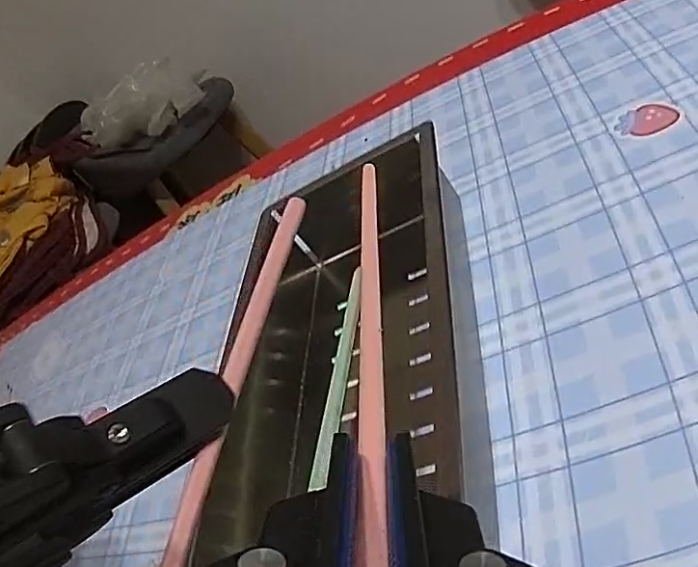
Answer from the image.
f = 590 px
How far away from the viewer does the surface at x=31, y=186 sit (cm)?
92.3 centimeters
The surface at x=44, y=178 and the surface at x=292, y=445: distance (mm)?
905 millimeters
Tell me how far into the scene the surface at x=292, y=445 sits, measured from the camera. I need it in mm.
226 millimeters
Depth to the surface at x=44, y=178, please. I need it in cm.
93.1 centimeters
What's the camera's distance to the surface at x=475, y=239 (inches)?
9.9 inches
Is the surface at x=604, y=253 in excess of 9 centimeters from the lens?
Yes
